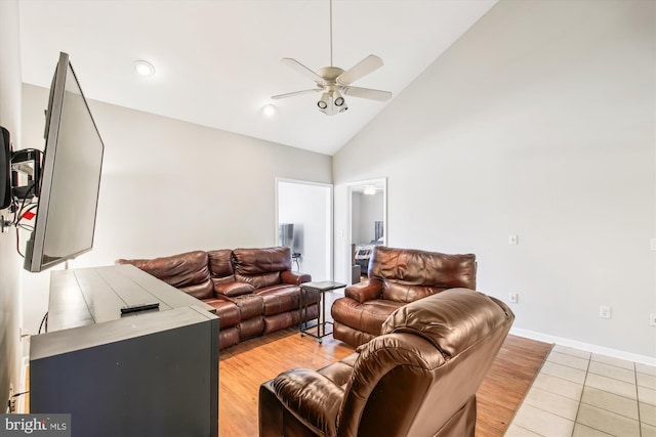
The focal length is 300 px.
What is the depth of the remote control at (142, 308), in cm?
83.9
